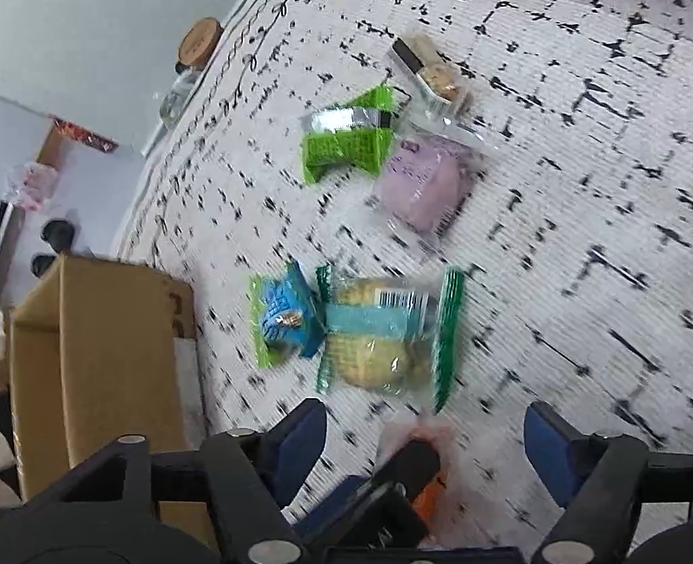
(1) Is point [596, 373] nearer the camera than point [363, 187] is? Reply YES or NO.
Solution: YES.
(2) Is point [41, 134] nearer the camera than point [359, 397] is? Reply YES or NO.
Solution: NO.
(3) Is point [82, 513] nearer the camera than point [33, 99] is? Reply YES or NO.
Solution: YES.
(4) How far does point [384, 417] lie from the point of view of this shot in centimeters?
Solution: 22.7 cm.
